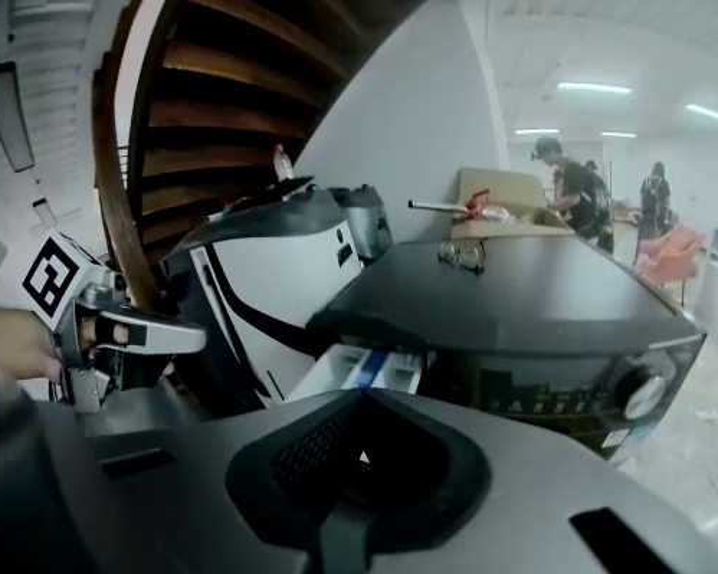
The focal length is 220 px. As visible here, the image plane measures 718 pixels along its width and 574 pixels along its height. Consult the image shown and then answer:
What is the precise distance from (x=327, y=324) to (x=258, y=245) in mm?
324

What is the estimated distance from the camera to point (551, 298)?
0.866 feet

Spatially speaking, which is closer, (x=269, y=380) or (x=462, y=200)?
(x=269, y=380)

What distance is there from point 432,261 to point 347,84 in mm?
1651

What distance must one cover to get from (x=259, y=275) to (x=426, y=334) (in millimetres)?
466

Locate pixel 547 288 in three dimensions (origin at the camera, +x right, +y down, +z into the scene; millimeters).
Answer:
(314, 5, 290)

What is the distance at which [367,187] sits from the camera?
125.2 centimetres

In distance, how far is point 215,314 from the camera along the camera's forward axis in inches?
24.92

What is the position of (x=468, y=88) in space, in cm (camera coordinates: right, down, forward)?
(74.8, -138.3, 106.0)

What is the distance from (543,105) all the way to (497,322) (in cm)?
521.5

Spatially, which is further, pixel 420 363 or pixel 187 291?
pixel 187 291

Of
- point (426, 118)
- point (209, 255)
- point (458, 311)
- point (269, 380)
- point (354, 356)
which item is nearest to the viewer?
point (458, 311)

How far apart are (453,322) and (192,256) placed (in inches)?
28.35

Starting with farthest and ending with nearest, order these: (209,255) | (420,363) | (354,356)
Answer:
(209,255)
(354,356)
(420,363)

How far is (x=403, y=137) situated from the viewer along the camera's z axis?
4.491ft

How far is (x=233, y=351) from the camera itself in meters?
0.67

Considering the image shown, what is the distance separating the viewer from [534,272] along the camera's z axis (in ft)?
1.14

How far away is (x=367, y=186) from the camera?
49.40 inches

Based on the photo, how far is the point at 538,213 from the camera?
110.2 centimetres

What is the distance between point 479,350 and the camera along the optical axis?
0.726 ft

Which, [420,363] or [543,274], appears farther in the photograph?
[543,274]

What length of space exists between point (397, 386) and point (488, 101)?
1833mm

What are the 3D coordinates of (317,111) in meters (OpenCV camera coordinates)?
(-0.340, -1.356, 1.380)
